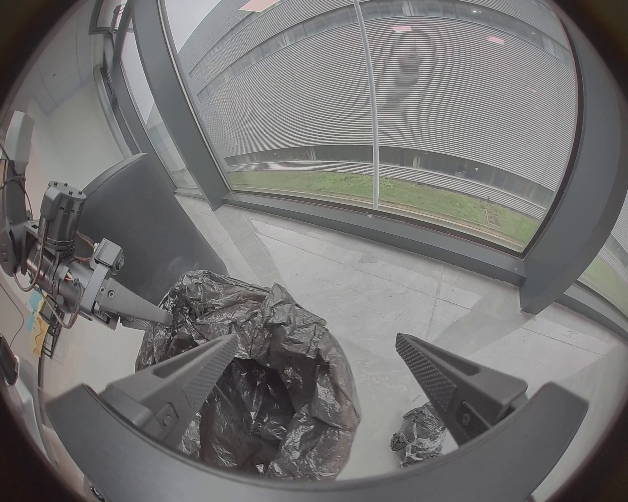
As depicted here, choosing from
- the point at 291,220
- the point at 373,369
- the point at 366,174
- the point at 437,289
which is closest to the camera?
the point at 373,369

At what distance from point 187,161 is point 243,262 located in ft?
2.306

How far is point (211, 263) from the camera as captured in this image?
42.0 centimetres

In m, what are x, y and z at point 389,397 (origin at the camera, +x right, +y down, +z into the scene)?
(0.145, 0.279, 0.247)

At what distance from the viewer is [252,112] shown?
500 mm

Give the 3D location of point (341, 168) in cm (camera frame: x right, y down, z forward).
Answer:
(9.0, -26.6, 50.3)

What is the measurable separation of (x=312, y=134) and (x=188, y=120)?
748 mm

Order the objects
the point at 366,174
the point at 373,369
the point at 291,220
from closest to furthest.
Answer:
the point at 373,369 < the point at 366,174 < the point at 291,220

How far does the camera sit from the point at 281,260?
0.554 metres

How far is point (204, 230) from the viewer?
838 millimetres

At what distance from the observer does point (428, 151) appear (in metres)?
0.324

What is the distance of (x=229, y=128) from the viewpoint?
613 mm

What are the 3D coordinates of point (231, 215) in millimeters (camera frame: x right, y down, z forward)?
(-447, -199, 867)

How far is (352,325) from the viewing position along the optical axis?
367 mm

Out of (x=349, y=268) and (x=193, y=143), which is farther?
(x=193, y=143)

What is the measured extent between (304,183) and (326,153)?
17.1 cm

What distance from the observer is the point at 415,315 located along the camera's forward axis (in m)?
0.345

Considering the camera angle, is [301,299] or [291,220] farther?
[291,220]

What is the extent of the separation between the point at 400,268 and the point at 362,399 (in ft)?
1.098

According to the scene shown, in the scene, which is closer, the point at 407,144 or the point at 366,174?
the point at 407,144

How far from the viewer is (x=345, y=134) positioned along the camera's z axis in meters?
0.413

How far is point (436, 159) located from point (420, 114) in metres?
0.115

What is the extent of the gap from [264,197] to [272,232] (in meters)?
0.243
